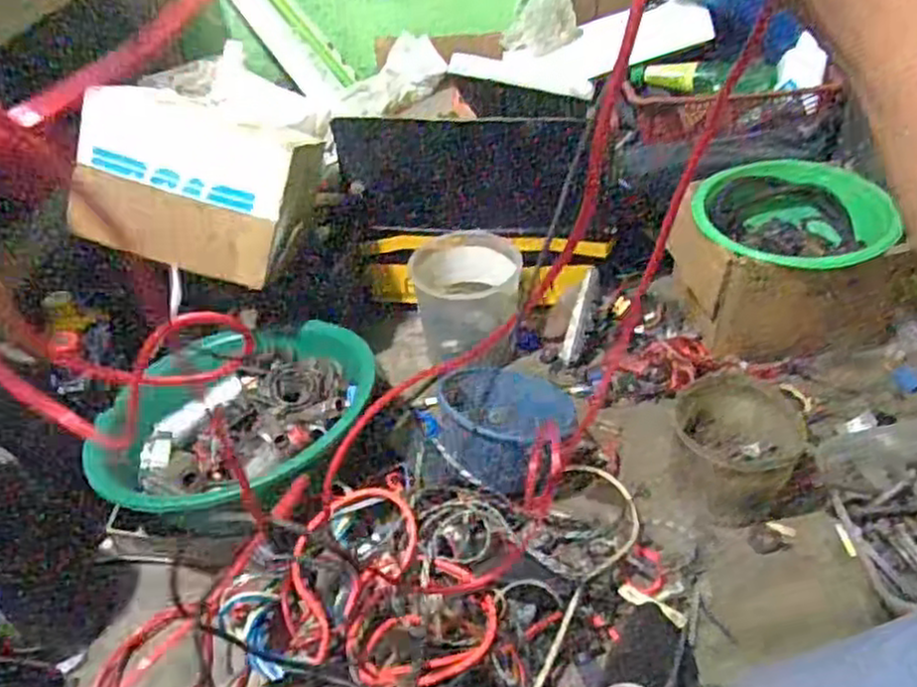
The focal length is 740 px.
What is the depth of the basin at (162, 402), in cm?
95.8
